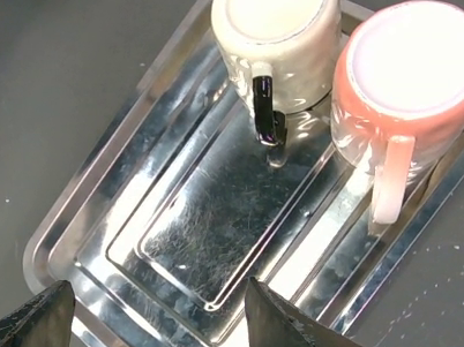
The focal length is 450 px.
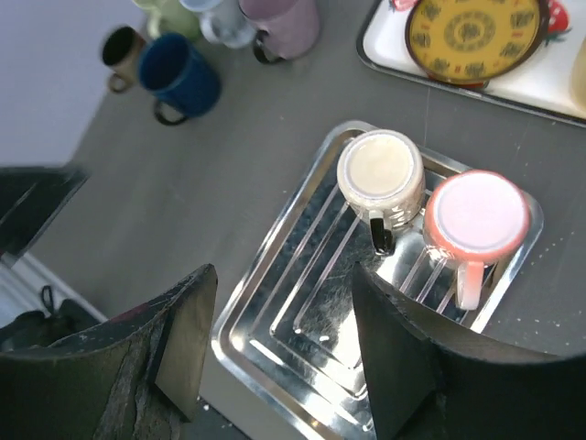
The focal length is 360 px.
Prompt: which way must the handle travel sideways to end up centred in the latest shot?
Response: left

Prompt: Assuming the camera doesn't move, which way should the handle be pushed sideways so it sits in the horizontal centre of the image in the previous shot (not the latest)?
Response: left

